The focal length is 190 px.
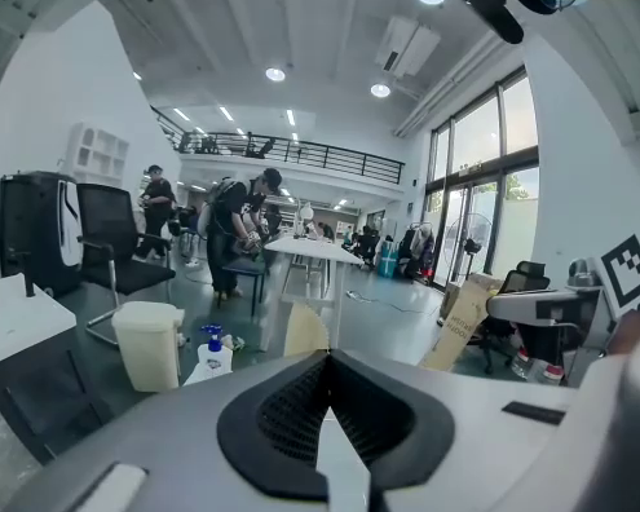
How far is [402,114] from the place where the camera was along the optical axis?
5009 millimetres

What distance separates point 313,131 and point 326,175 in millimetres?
1631

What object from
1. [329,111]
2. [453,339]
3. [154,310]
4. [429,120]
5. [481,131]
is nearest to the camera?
[453,339]

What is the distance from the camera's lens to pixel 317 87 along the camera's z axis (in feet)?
15.600

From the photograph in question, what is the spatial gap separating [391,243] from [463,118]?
3.630m

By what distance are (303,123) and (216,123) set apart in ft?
10.211

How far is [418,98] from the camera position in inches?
158.30

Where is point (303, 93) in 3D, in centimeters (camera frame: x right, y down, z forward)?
(-52.9, -495.7, 493.5)

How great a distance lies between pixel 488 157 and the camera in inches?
108.40

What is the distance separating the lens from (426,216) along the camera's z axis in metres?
4.797

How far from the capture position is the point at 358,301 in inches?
103.79

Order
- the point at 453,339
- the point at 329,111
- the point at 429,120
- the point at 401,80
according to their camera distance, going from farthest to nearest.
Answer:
the point at 329,111 > the point at 429,120 > the point at 401,80 > the point at 453,339

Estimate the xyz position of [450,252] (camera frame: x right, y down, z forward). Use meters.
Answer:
(2.837, -0.068, 3.776)

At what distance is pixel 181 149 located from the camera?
5.518m

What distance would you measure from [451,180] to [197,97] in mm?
8025

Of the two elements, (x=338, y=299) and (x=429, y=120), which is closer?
(x=338, y=299)

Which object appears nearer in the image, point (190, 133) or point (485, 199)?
point (485, 199)

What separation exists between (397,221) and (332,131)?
11.607ft

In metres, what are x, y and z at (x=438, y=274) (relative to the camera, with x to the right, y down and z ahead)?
(2.727, 0.435, 4.060)

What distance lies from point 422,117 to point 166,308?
639.2cm

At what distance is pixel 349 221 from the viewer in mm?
6610

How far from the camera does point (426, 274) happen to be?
4232mm

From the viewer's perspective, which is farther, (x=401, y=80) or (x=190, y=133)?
(x=190, y=133)
